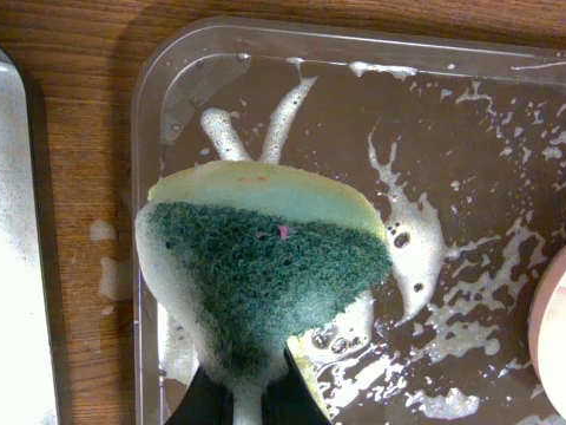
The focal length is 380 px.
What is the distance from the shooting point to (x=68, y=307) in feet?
0.68

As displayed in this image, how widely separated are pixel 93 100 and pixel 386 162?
0.545 ft

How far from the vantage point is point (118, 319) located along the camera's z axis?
216mm

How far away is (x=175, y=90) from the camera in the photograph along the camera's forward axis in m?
0.20

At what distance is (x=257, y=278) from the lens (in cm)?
7.5

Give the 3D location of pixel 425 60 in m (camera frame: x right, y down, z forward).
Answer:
(0.080, -0.086, 0.222)

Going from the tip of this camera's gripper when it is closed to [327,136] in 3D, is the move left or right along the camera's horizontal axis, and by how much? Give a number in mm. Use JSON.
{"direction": "right", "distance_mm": 33}

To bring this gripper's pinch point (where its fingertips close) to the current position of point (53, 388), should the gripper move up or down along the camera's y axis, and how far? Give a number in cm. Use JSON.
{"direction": "down", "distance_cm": 6.8}

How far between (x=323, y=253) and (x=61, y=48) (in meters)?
0.18

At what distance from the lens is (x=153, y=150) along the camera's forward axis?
199 mm

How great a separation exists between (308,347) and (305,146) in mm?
128

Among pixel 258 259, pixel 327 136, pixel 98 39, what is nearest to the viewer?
pixel 258 259

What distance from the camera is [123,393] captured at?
0.23m

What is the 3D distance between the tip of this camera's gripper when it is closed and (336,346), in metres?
0.17

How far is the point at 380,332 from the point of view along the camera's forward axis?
259 mm

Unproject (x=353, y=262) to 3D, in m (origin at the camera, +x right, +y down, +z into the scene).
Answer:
(0.014, 0.010, 0.081)

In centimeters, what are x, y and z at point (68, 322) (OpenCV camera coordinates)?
(-12.3, 6.3, 21.0)

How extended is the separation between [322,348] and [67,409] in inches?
6.36

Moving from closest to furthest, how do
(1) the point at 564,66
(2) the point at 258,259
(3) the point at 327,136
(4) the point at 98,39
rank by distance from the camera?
(2) the point at 258,259
(4) the point at 98,39
(3) the point at 327,136
(1) the point at 564,66

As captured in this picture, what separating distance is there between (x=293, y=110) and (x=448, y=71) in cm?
9.5

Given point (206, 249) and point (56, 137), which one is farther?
point (56, 137)

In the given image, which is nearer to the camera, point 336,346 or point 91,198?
point 91,198

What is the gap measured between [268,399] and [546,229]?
276 millimetres

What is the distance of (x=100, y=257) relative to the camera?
8.11 inches

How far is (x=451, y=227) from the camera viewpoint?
0.25 m

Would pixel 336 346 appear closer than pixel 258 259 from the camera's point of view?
No

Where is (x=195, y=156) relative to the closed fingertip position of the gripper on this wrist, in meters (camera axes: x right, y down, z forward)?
(-0.039, -0.064, 0.110)
